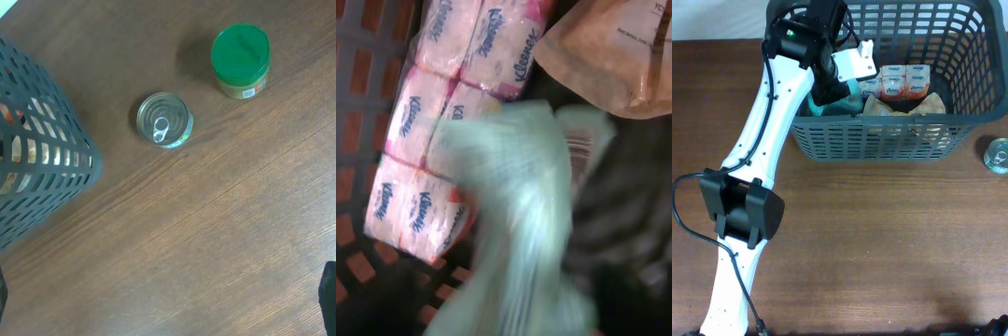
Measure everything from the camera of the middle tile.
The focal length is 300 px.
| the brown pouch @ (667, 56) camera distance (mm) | 151 |
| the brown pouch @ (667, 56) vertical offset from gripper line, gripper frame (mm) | up by 56 |
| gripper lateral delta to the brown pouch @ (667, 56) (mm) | right by 75 |
